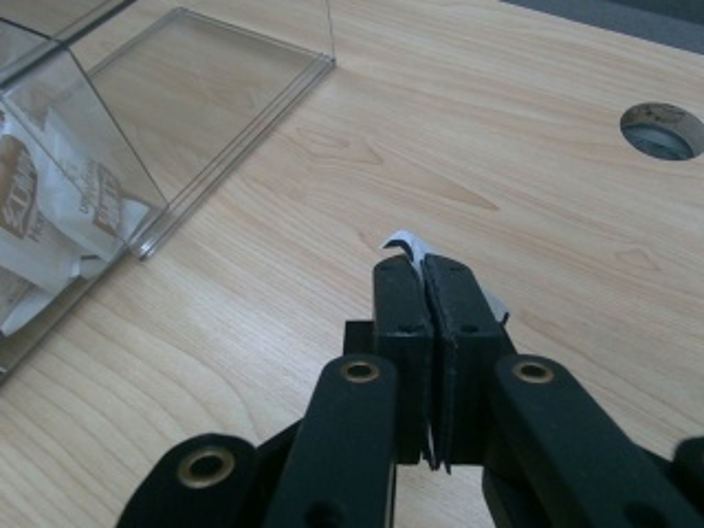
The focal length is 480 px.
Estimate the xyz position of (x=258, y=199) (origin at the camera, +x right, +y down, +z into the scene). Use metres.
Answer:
(-0.052, -0.037, 0.272)

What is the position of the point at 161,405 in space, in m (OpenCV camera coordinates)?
(-0.083, 0.063, 0.215)

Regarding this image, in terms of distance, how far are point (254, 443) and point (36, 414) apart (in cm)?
10.0

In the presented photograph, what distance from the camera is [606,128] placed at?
0.275 meters

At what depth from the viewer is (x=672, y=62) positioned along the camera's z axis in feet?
0.982

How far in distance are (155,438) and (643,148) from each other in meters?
0.297

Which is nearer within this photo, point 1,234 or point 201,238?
point 1,234

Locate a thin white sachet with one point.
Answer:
[401,243]

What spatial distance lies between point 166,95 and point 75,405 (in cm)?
20.6

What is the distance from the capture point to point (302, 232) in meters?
0.257

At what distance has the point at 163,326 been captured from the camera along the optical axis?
0.773 ft

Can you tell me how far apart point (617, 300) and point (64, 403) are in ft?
0.845

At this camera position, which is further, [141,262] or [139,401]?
[141,262]

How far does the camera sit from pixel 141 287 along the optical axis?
0.814 feet

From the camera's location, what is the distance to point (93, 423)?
0.701 ft

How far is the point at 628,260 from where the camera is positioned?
0.229 m

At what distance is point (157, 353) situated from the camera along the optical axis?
22.9 centimetres

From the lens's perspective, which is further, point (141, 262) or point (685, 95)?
point (685, 95)
